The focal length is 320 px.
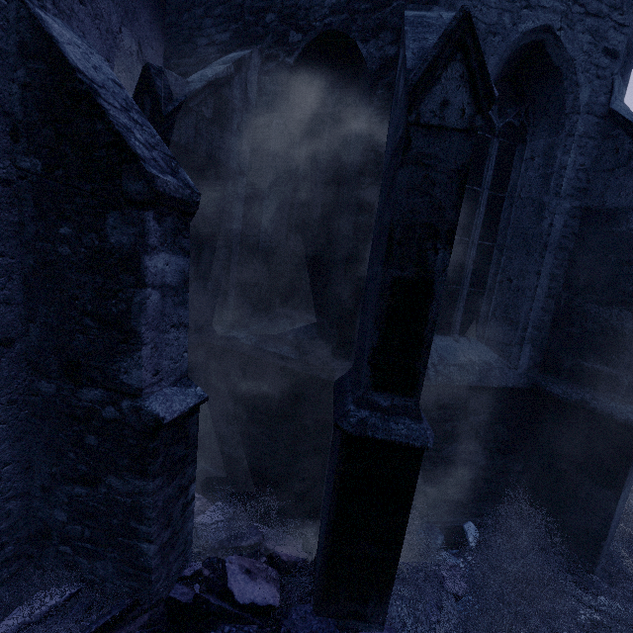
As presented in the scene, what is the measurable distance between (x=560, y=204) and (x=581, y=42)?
68.9 inches

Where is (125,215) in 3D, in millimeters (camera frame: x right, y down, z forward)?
(-1417, -751, 2344)

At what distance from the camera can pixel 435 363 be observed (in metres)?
4.05

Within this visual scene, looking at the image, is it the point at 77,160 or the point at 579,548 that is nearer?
the point at 77,160

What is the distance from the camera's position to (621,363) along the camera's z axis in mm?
3701

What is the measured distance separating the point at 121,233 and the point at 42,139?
34.3 inches

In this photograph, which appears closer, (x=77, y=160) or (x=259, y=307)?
(x=77, y=160)

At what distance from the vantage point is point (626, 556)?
4262mm

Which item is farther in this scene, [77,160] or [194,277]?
[194,277]

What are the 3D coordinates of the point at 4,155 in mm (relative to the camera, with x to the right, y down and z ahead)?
(-2318, -1194, 2352)

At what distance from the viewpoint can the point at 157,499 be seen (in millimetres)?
2754

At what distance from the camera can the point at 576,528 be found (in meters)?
3.92

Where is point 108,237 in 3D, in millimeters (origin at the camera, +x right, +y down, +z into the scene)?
(-1573, -594, 2391)

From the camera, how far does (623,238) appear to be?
3699mm

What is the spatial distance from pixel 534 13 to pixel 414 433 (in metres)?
4.58

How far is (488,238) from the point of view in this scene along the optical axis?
4.38 meters

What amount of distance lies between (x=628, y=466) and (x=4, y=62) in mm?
6869

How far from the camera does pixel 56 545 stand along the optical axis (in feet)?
9.70

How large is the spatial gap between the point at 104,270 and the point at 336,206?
2.91 metres

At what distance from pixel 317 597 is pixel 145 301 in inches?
118

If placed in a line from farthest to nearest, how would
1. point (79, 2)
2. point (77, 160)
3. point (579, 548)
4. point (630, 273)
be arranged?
point (579, 548) > point (630, 273) > point (79, 2) > point (77, 160)

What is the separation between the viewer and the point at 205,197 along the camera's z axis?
404 cm

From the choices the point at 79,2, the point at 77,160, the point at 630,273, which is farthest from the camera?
the point at 630,273
